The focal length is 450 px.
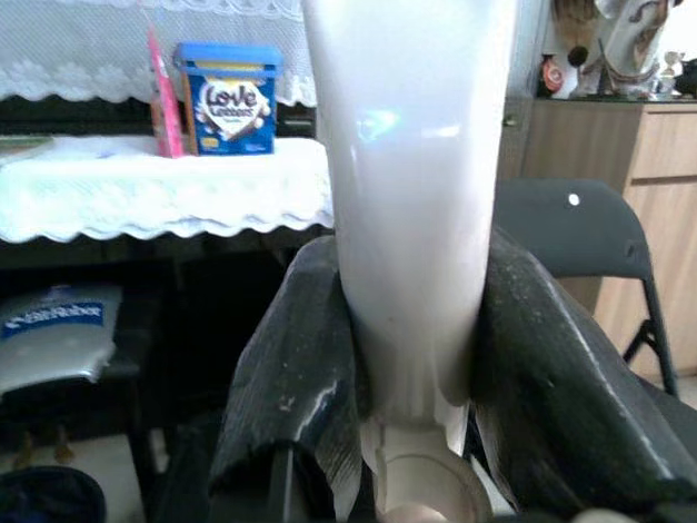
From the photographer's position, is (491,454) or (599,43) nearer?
(491,454)

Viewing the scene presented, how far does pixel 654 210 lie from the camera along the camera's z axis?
1.073 m

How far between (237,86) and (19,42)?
16.41 inches

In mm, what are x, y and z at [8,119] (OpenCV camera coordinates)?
(-625, -260, 824)

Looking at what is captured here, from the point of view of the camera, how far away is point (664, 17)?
101.5cm

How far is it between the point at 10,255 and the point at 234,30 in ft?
1.795

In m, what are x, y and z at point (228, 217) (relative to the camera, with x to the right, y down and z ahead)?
(-0.187, -0.070, 0.703)

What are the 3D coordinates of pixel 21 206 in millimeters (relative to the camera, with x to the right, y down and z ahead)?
(-460, -78, 632)

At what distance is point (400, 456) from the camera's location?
2.78 inches

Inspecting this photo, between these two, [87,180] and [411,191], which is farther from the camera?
[87,180]

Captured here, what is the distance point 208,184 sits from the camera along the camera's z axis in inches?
26.94

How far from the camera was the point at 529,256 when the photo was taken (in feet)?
0.229

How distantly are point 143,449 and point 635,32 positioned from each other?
1.407m

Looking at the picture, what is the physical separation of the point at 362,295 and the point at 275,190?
0.670m

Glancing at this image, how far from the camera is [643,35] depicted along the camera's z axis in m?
1.060

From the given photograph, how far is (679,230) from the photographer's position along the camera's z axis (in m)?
1.120

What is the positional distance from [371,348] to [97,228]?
70.8 centimetres

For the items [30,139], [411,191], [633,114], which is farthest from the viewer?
[633,114]

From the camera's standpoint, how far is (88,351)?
2.245 feet

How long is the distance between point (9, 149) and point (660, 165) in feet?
4.262

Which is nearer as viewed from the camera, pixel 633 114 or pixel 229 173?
pixel 229 173

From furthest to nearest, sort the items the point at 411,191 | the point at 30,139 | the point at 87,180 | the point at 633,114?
the point at 633,114
the point at 30,139
the point at 87,180
the point at 411,191

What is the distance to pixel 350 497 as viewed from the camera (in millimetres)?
63
